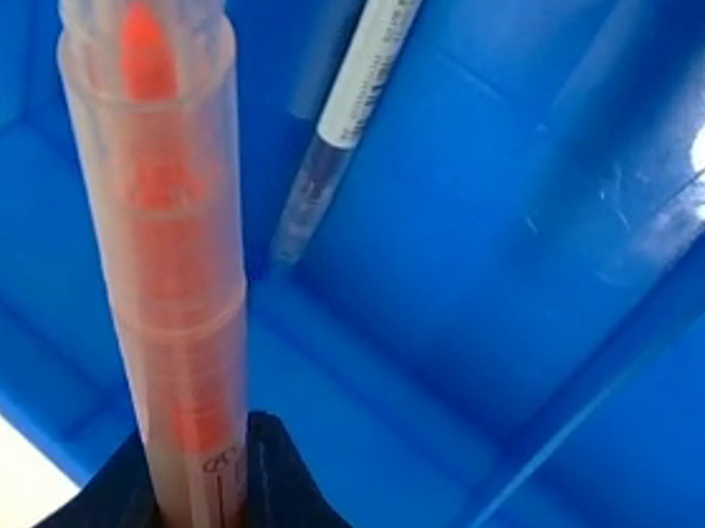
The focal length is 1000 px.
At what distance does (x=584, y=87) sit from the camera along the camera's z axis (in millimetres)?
191

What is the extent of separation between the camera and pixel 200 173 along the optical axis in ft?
0.274

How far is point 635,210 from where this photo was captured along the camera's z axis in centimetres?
19.8

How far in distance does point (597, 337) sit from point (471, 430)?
0.051 metres

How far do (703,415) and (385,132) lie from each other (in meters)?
0.091

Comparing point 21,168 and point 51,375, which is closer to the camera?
point 51,375

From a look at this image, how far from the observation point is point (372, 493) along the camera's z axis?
0.236 metres

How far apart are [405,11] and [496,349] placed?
0.280ft

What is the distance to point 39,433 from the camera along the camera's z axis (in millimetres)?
222

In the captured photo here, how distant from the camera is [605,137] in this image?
0.194 meters

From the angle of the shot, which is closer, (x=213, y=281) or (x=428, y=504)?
(x=213, y=281)

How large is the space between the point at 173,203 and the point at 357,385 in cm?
17.5

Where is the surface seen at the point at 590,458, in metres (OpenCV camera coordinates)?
(0.056, 0.047, 0.240)

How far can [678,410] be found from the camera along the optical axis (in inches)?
8.59

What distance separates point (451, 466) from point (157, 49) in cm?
19.2

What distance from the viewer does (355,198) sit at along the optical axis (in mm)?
239

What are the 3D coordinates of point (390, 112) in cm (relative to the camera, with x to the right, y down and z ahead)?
(0.8, -3.3, 22.0)

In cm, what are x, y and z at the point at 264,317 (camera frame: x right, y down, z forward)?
(-2.3, 1.4, 25.8)

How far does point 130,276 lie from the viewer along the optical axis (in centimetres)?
9.0

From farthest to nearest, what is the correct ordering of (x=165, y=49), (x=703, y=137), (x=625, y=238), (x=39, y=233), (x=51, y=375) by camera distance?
(x=39, y=233) > (x=51, y=375) > (x=625, y=238) > (x=703, y=137) > (x=165, y=49)

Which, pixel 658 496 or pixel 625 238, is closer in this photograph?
pixel 625 238

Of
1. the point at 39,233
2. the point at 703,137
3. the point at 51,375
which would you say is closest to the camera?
the point at 703,137
